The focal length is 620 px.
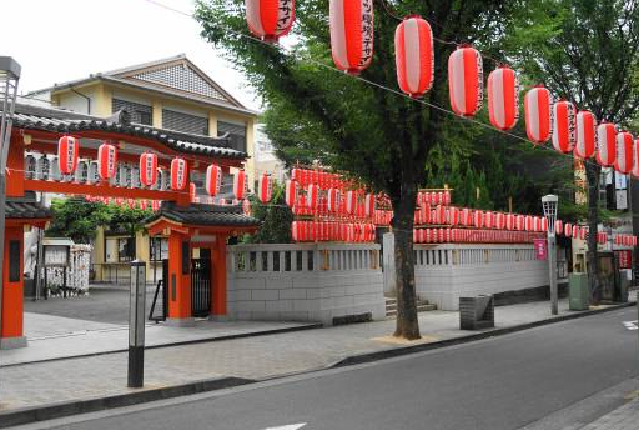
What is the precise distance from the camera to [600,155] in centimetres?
1539

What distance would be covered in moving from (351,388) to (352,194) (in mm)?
11695

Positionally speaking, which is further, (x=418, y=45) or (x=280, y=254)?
(x=280, y=254)

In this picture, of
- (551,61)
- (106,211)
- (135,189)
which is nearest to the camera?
(135,189)

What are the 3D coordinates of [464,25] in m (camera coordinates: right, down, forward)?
(3.26, -4.24, 13.92)

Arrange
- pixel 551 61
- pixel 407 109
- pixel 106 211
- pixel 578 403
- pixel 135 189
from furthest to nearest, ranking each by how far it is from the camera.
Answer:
pixel 106 211, pixel 551 61, pixel 135 189, pixel 407 109, pixel 578 403

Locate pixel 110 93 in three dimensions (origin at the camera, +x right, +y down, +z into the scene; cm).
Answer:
(-1165, -678, 3469)

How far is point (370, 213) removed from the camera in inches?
855

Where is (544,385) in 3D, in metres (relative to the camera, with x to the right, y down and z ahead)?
(3.56, 2.69, 9.82)

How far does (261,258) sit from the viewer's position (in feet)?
59.8

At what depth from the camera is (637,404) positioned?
317 inches

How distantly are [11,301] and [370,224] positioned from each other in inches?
463

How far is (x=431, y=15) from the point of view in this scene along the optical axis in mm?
13810

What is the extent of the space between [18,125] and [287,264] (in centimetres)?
803

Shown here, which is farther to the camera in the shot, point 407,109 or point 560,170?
point 560,170

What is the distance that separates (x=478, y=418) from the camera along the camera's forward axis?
7.70 metres

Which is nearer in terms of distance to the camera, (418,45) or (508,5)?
(418,45)

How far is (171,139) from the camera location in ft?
56.8

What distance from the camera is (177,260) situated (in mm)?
17172

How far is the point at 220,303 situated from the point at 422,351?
21.4 ft

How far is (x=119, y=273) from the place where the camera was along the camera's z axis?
40.6 m

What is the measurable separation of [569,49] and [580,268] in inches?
661

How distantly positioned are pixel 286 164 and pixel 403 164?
22.1m
